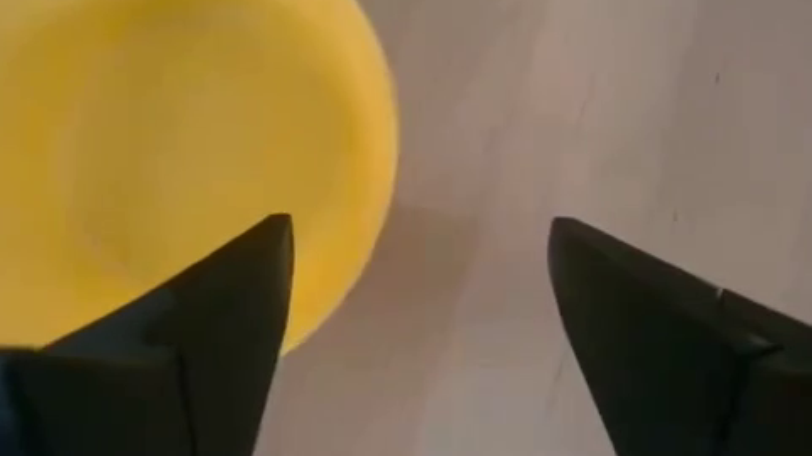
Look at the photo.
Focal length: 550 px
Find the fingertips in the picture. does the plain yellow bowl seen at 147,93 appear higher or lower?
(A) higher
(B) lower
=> A
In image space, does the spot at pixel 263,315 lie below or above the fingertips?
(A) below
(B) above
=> A
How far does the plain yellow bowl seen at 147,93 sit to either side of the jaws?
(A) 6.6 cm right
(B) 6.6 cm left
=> B
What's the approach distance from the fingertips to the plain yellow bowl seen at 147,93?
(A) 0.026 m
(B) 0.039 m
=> B
